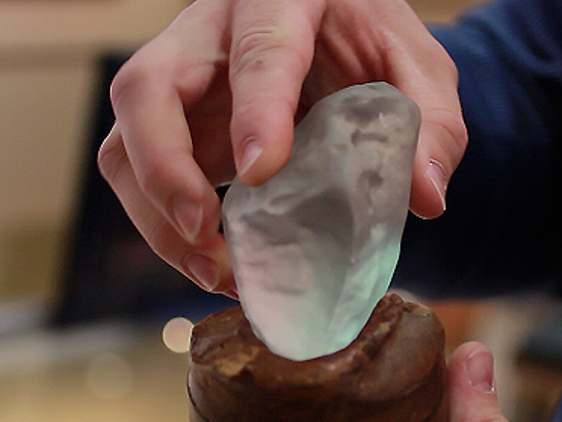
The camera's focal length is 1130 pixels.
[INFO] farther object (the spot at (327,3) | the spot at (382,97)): the spot at (327,3)
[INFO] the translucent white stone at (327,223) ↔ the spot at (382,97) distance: 5 cm
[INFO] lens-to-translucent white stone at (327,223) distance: 36 cm
